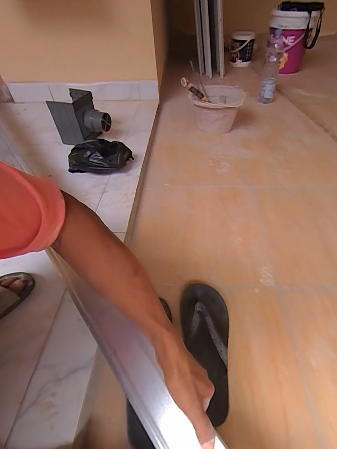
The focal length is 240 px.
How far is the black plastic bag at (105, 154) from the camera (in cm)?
90.1
